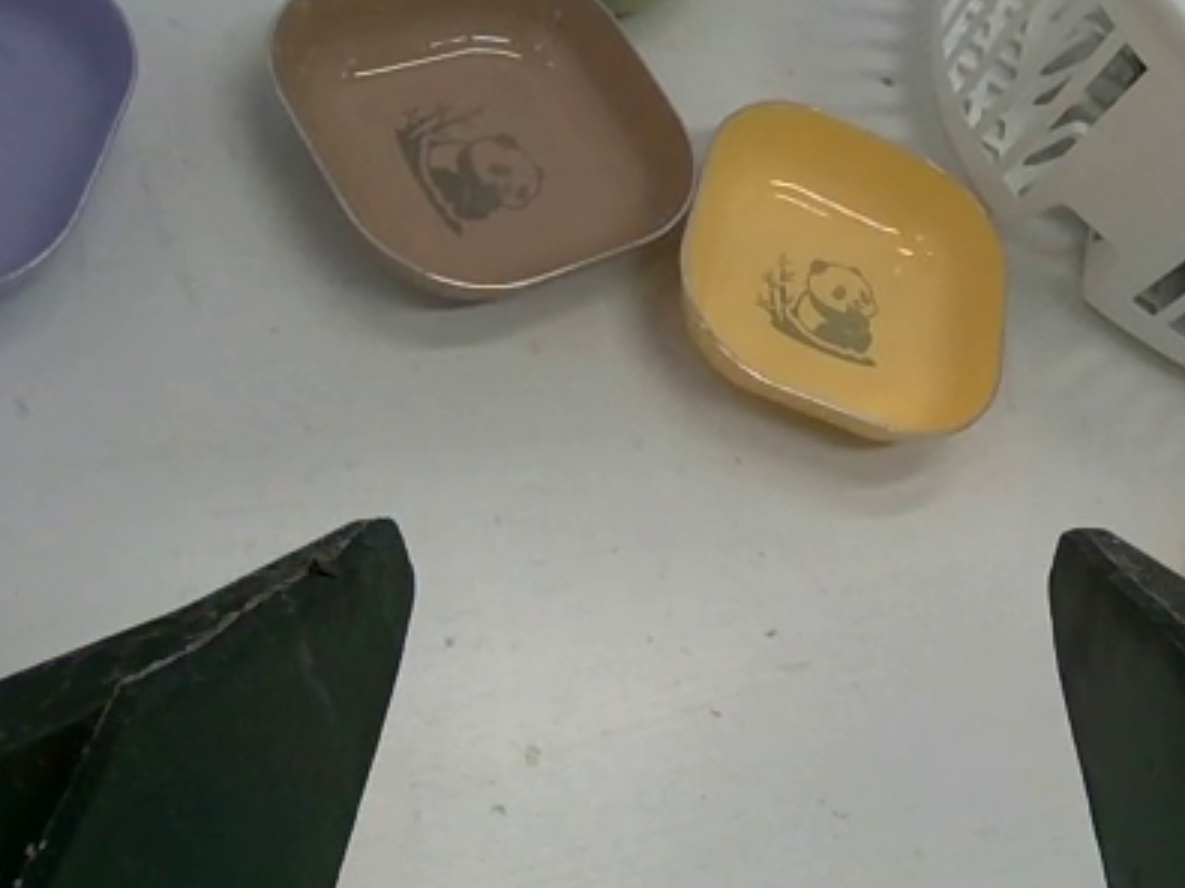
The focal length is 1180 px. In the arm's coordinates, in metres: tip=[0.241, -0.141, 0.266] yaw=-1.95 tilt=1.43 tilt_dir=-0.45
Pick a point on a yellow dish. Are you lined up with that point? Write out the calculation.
Yellow dish: pixel (838, 259)
Going straight down, the gripper lands at: (385, 866)
Error right in the image ≈ 0.149 m
Error up in the image ≈ 0.264 m
Image right, in the arm's axes = (cos(yaw), sin(yaw)) = (cos(-1.95), sin(-1.95)) = (-0.370, -0.929)
Image up, in the arm's axes = (-sin(yaw), cos(yaw)) = (0.929, -0.370)
Move = error right × image right + error up × image up = 0.149 × (-0.370, -0.929) + 0.264 × (0.929, -0.370) = (0.190, -0.236) m
Goal = tip + move = (0.241, -0.141) + (0.190, -0.236) = (0.431, -0.377) m
Distance to move = √(0.190² + (-0.236)²) = 0.303 m
Lined up (within 0.02 m)? 0.303 ≥ 0.02, so no
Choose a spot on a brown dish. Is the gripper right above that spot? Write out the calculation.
Brown dish: pixel (493, 136)
Going straight down, the gripper lands at: (385, 866)
Error right in the image ≈ -0.006 m (as if seen from straight overhead; perspective puts the point's pixel right of the landing spot)
Error up in the image ≈ 0.274 m
Image right, in the arm's axes = (cos(yaw), sin(yaw)) = (cos(-1.95), sin(-1.95)) = (-0.370, -0.929)
Image up, in the arm's axes = (-sin(yaw), cos(yaw)) = (0.929, -0.370)
Move = error right × image right + error up × image up = -0.006 × (-0.370, -0.929) + 0.274 × (0.929, -0.370) = (0.257, -0.096) m
Goal = tip + move = (0.241, -0.141) + (0.257, -0.096) = (0.498, -0.237) m
Distance to move = √(0.257² + (-0.096)²) = 0.274 m
Lined up (within 0.02 m)? 0.274 ≥ 0.02, so no
